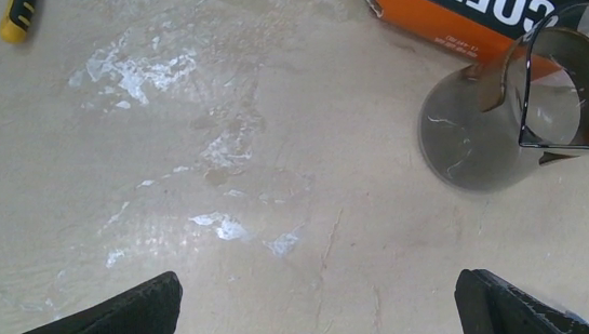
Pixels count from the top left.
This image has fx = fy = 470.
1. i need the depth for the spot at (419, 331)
The depth is 306 millimetres.
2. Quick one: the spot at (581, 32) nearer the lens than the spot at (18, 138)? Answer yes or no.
Yes.
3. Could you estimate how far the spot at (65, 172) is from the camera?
Maybe 310 millimetres.
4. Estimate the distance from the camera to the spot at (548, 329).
Maybe 86 millimetres.
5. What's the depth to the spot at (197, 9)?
It's roughly 330 millimetres from the lens.
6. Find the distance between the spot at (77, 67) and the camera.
Estimated at 320 millimetres.
